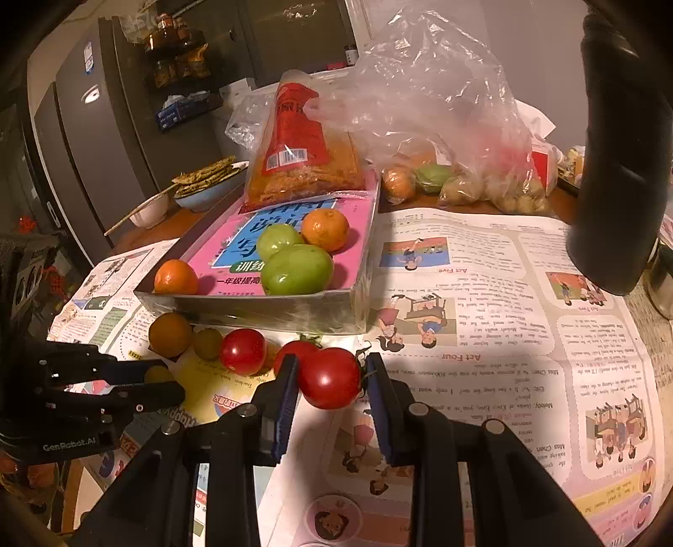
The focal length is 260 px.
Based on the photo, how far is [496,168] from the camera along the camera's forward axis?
0.726 ft

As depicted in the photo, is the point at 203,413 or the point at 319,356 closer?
the point at 319,356

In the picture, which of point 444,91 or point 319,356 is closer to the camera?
point 319,356

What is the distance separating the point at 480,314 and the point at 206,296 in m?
0.19

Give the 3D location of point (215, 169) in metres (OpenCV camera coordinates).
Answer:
(-0.245, -0.257, 0.447)

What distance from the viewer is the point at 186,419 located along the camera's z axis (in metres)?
0.14

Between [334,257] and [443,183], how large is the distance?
0.612ft

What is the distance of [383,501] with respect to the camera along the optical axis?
0.306 feet

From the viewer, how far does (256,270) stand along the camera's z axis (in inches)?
9.27

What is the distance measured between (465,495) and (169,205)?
2.383ft

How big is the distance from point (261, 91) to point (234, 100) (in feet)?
0.53

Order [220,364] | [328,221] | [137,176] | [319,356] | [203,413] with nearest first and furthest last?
[319,356] → [203,413] → [220,364] → [328,221] → [137,176]

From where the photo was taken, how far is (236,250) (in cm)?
27.2

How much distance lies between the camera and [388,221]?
27.5 centimetres

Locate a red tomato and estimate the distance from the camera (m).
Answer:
[329, 378], 0.106 m

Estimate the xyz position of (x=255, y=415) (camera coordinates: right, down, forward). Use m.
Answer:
(-0.026, 0.041, 0.077)

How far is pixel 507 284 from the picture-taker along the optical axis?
0.17m

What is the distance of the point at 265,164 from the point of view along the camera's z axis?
1.055ft
